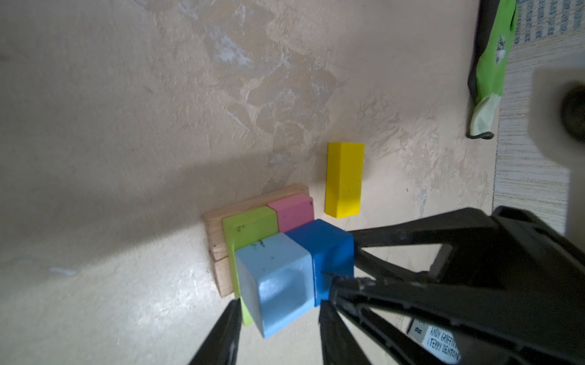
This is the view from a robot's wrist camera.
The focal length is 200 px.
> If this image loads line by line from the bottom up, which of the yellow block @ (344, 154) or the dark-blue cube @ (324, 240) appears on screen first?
the dark-blue cube
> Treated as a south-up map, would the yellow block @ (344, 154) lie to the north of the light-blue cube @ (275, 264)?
no
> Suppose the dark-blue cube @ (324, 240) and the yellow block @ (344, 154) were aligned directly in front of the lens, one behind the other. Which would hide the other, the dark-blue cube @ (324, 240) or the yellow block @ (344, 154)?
the dark-blue cube
